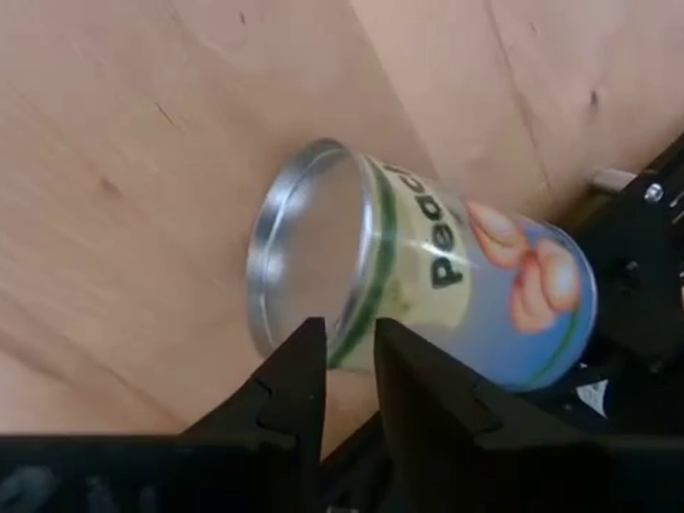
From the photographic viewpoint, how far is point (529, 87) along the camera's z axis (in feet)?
0.633

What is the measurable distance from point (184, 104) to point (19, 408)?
0.379 feet

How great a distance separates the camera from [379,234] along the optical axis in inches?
4.28

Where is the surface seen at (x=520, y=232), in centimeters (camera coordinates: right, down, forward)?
(5.3, -0.7, 14.0)

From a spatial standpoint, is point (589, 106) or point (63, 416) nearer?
point (63, 416)

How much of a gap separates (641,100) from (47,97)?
9.88 inches

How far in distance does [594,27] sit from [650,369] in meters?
0.141

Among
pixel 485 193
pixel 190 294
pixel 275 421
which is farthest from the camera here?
pixel 485 193

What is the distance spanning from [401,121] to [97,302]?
0.124 meters

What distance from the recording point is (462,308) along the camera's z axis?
0.124 m

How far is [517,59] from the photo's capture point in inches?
7.28

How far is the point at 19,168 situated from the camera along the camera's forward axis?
12.1cm

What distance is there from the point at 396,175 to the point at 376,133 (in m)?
0.049

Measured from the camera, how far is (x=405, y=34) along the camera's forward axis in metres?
0.159

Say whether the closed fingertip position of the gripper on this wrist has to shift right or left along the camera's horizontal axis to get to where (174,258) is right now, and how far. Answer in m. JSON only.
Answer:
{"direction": "left", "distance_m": 0.060}

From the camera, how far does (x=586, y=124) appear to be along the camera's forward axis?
8.52 inches

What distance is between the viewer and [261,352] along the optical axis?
0.176 meters

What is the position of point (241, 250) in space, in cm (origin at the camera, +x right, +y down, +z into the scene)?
(-3.6, -0.2, 16.1)

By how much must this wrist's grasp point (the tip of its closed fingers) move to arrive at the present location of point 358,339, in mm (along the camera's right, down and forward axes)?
(1, 2, 3)

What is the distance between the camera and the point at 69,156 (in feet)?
0.412

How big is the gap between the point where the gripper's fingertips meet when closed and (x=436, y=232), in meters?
0.034

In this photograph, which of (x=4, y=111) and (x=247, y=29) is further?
(x=247, y=29)

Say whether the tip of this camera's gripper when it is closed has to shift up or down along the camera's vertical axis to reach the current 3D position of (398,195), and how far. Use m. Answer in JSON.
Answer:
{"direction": "up", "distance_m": 0.034}

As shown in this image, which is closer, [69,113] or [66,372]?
[69,113]

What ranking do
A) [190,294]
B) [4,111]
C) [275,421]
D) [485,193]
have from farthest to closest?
[485,193] → [190,294] → [4,111] → [275,421]

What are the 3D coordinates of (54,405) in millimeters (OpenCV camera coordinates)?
(-100, 52, 151)

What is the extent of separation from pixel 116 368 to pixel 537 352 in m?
0.141
